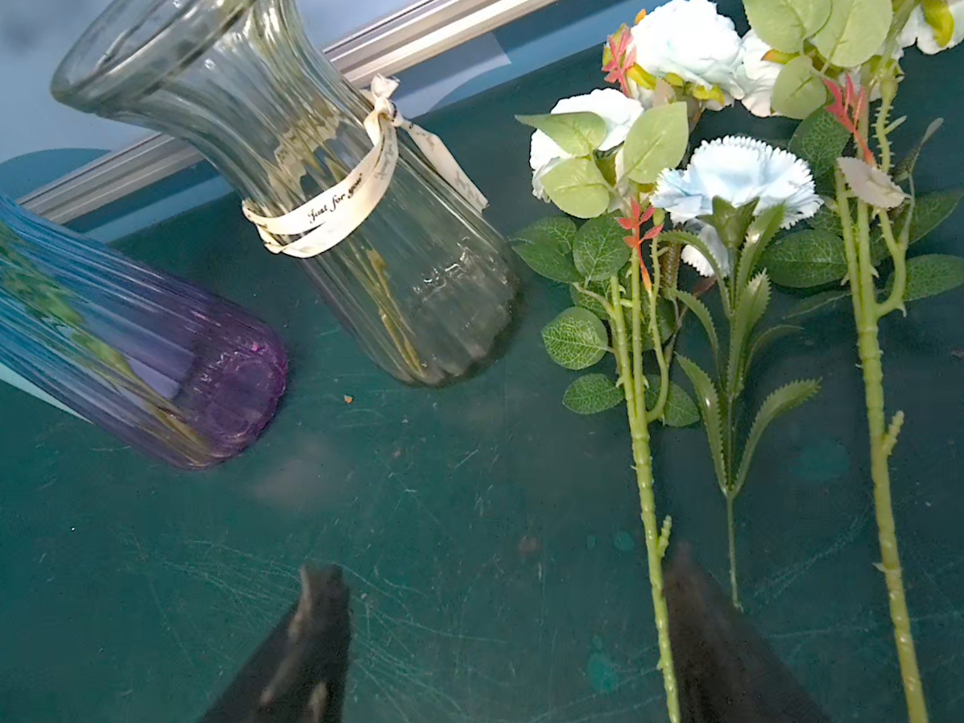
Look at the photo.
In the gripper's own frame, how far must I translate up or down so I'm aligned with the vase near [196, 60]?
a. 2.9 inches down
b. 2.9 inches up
b
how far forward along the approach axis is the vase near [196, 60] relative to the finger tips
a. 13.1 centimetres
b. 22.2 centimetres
a
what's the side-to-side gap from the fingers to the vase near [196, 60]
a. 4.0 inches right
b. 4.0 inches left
b
